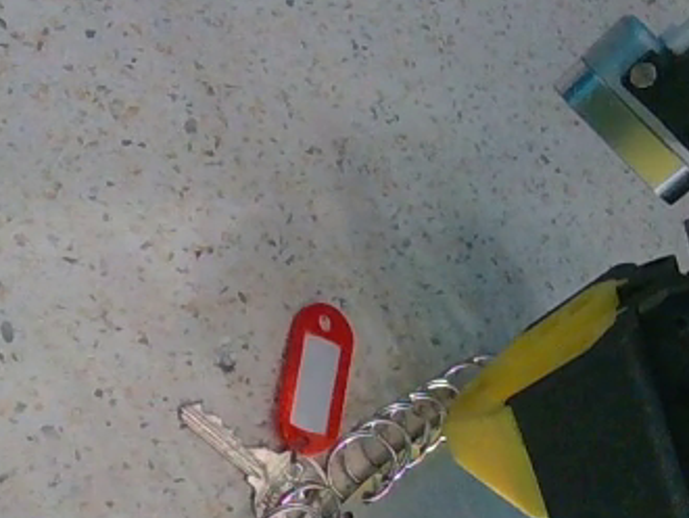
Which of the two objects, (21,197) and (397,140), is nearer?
(21,197)

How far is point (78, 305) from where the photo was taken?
8.49 inches

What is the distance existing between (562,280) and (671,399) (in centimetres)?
12.6

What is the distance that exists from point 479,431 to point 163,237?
105 mm

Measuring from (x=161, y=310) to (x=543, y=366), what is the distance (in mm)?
106

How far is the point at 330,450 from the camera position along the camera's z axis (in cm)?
25.1

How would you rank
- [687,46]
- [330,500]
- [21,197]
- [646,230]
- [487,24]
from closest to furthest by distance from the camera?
[687,46]
[21,197]
[330,500]
[487,24]
[646,230]

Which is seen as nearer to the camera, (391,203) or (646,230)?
(391,203)

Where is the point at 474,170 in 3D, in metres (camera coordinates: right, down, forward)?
(0.048, -0.032, 0.316)

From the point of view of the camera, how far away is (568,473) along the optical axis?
21.4cm

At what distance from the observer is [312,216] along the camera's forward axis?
0.268 meters

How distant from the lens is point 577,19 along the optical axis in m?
0.372

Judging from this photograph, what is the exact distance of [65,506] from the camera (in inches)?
7.90

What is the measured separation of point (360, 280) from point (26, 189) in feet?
0.365

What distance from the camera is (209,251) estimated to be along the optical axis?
0.243 m

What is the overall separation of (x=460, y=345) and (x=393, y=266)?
0.038m

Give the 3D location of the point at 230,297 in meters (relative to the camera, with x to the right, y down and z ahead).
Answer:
(-0.034, 0.012, 0.243)

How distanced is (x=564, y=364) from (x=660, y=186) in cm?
4.8

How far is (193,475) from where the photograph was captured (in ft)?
0.731

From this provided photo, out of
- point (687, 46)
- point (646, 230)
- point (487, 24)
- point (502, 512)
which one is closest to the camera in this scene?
point (687, 46)

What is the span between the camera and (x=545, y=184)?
0.337m

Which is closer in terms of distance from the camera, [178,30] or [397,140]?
[178,30]

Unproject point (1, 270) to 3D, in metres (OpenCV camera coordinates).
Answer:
(-0.090, 0.003, 0.206)
